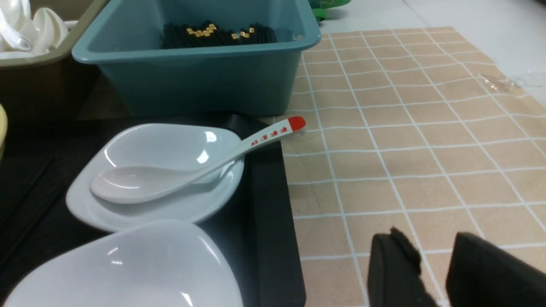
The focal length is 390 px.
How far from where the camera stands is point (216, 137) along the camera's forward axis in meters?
0.34

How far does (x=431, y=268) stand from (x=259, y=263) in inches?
4.69

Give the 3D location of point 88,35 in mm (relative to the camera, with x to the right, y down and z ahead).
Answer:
(-184, -120, 372)

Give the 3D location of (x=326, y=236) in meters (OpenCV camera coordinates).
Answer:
(0.034, 0.056, 0.286)

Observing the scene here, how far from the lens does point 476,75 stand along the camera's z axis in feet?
1.54

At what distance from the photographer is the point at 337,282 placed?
256 mm

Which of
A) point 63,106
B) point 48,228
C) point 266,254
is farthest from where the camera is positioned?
point 63,106

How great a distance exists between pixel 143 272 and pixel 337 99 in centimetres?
28.3

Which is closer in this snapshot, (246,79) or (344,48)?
(246,79)

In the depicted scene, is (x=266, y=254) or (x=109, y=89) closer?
(x=266, y=254)

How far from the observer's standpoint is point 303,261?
0.886 ft

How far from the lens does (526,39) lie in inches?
21.48

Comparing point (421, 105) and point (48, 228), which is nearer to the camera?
point (48, 228)

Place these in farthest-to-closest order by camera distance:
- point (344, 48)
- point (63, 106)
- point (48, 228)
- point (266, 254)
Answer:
1. point (344, 48)
2. point (63, 106)
3. point (48, 228)
4. point (266, 254)

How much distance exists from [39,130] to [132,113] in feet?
0.29

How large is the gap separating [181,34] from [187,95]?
23.4cm

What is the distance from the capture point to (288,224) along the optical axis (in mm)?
253

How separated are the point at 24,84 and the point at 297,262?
299mm

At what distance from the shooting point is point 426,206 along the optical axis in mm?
307

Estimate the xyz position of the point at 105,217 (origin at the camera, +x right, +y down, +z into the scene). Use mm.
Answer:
(-124, 40, 274)

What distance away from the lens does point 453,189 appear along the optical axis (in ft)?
1.05

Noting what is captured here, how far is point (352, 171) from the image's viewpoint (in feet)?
1.12

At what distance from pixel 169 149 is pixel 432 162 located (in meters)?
0.23
